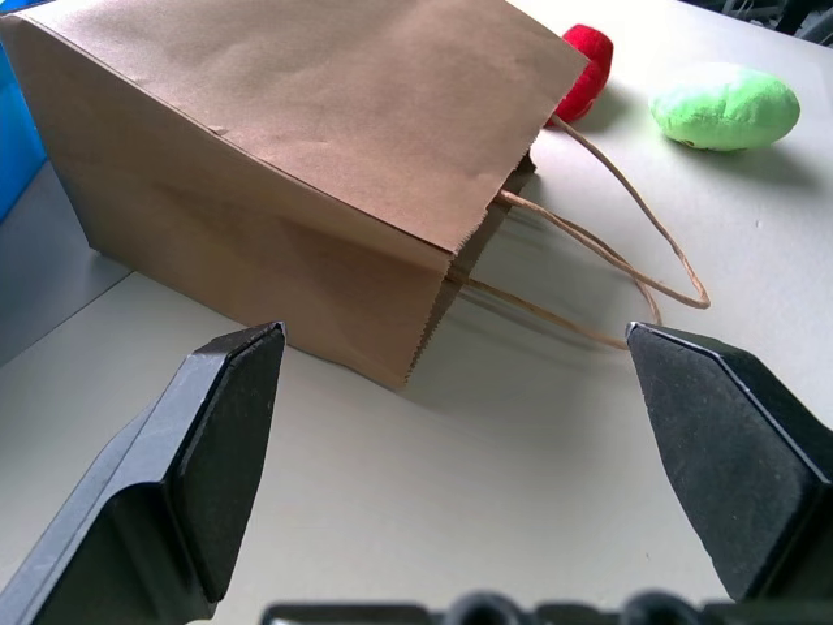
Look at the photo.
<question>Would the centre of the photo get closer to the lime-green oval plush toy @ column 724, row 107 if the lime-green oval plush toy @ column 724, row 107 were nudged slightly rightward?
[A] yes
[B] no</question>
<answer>B</answer>
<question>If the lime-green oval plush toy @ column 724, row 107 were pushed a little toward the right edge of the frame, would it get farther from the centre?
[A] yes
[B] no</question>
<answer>A</answer>
